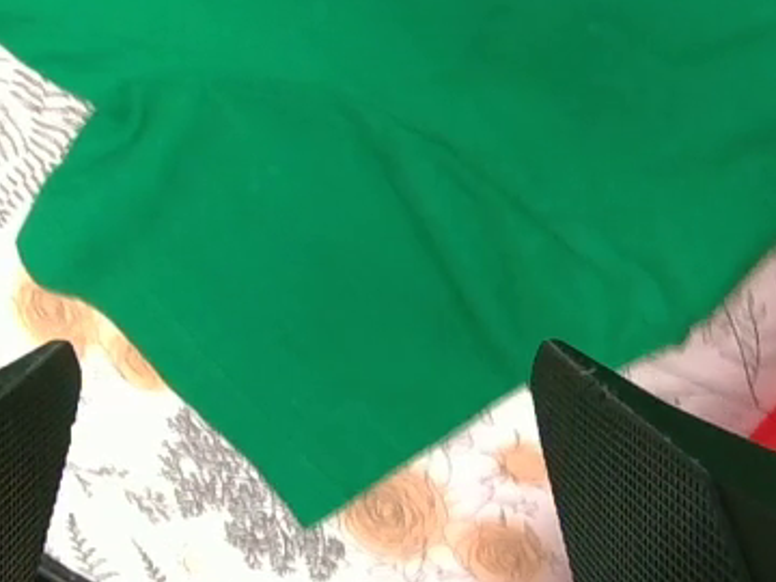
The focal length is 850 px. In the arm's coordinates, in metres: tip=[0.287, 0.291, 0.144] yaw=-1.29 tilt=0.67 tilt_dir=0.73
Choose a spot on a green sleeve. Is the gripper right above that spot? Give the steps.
Green sleeve: at (333, 285)
Spot straight below the gripper: (439, 207)
Offset right in the image: about -0.035 m
Offset up in the image: about -0.030 m
Image right, in the arm's axes = (cos(yaw), sin(yaw)) = (cos(-1.29), sin(-1.29)) = (0.277, -0.961)
Image up, in the arm's axes = (-sin(yaw), cos(yaw)) = (0.961, 0.277)
Move = offset right * image right + offset up * image up = -0.035 * (0.277, -0.961) + (-0.030) * (0.961, 0.277) = (-0.039, 0.025) m
New position = tip + move = (0.287, 0.291) + (-0.039, 0.025) = (0.248, 0.316) m
Distance to move = sqrt((-0.039)^2 + 0.025^2) = 0.046 m
Lined up (within 0.02 m)? 0.046 >= 0.02, so no
